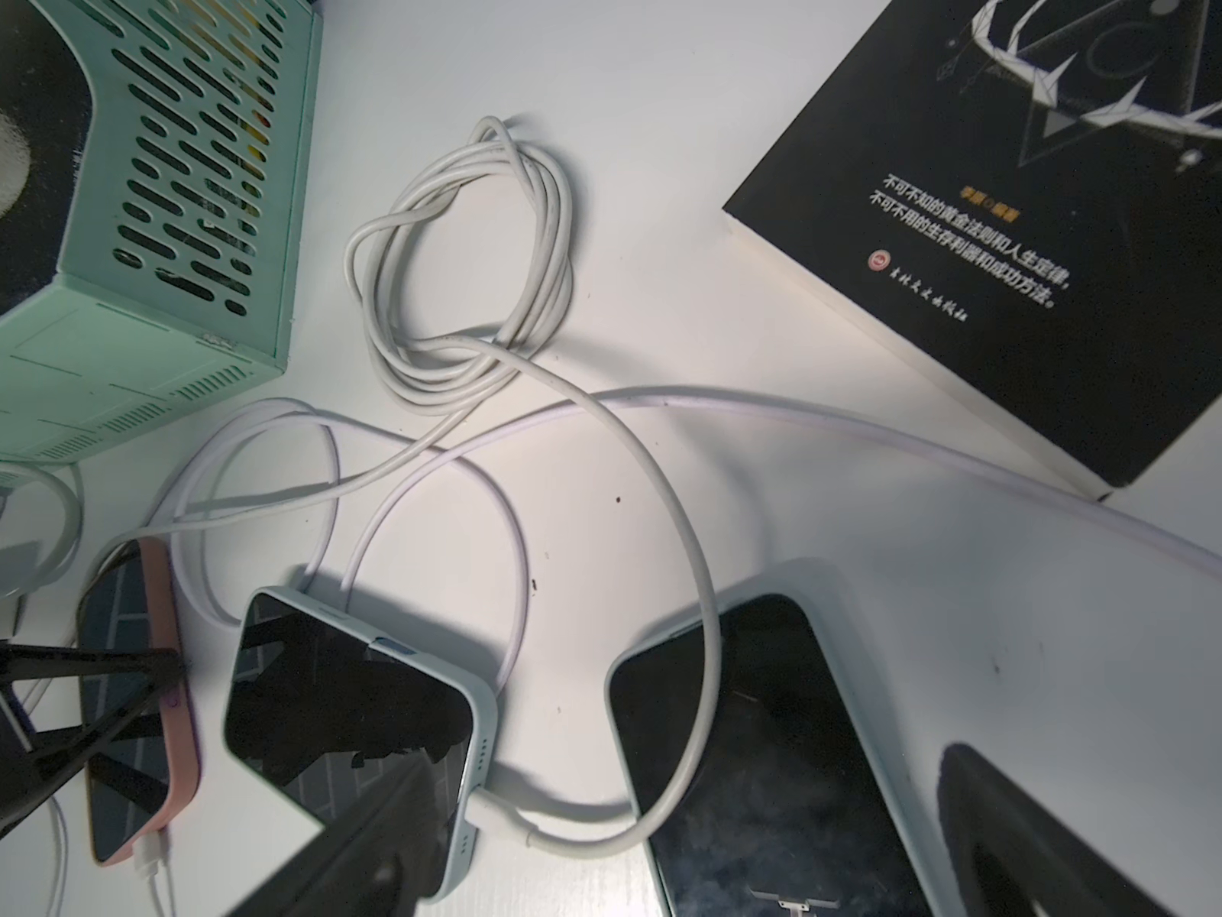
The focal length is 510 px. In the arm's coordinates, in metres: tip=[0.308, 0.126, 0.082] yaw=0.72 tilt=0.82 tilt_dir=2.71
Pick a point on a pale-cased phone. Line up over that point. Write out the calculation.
Pale-cased phone: pixel (788, 714)
Spot straight below the gripper: (760, 716)
Offset right in the picture ≈ 0.008 m
Offset up in the picture ≈ 0.001 m
Picture right, in the arm's axes = (cos(yaw), sin(yaw)) = (cos(0.72), sin(0.72)) = (0.752, 0.659)
Picture up, in the arm's axes = (-sin(yaw), cos(yaw)) = (-0.659, 0.752)
Move = offset right · picture right + offset up · picture up = 0.008 · (0.752, 0.659) + 0.001 · (-0.659, 0.752) = (0.005, 0.006) m
New position = tip + move = (0.308, 0.126) + (0.005, 0.006) = (0.313, 0.132) m
Length of the move = √(0.005² + 0.006²) = 0.008 m
Lined up before the move (within 0.02 m)? 0.008 < 0.02, so yes
